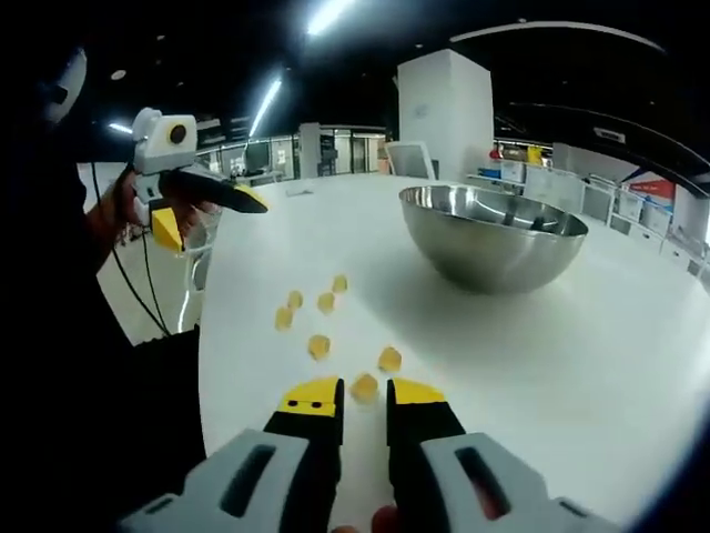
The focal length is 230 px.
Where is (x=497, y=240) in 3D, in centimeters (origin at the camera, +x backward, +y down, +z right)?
(-13.2, -1.7, 8.4)

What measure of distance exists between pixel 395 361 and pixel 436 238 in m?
0.093

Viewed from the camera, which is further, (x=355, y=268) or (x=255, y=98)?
(x=255, y=98)

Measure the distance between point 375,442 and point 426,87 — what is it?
143.50 inches

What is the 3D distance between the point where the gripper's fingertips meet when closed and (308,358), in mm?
56

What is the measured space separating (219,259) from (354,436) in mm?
326

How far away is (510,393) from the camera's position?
4.35 inches

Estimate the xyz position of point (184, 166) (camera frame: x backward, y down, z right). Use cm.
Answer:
(-19.5, -12.0, -21.4)

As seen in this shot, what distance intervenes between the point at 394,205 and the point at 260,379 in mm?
546

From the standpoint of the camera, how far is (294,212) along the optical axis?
566mm

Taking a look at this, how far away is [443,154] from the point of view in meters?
2.731

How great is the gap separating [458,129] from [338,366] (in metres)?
3.213

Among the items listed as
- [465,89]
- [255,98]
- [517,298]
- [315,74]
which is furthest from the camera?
[255,98]

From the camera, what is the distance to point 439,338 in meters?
0.165

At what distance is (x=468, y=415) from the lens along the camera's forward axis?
10.3 centimetres

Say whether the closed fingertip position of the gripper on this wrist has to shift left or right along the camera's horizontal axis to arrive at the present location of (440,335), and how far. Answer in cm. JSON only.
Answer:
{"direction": "right", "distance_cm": 4.5}

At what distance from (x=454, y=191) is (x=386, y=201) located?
0.406 meters

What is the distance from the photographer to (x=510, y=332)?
161 millimetres

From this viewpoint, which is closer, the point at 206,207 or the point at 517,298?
the point at 517,298

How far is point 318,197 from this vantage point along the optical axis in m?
0.777

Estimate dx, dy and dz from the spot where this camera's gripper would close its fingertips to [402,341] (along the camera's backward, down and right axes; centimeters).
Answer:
(-3.6, -0.1, 1.5)

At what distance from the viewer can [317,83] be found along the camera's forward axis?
141.51 inches

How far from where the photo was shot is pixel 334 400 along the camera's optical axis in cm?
8.1

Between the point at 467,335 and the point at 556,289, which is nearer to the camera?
the point at 467,335

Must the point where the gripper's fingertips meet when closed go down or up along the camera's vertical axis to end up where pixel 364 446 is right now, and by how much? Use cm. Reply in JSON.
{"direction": "down", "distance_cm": 3.5}

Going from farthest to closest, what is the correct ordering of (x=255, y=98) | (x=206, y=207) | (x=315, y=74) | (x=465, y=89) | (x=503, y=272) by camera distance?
(x=255, y=98) → (x=315, y=74) → (x=465, y=89) → (x=206, y=207) → (x=503, y=272)

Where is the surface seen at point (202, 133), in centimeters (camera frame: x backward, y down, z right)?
(-476.0, -391.6, -480.1)
